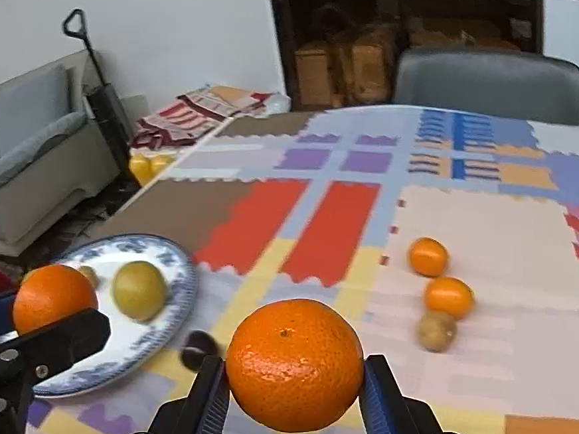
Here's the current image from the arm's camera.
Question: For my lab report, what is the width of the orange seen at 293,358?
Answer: 3.9 cm

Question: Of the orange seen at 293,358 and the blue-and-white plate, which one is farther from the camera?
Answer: the blue-and-white plate

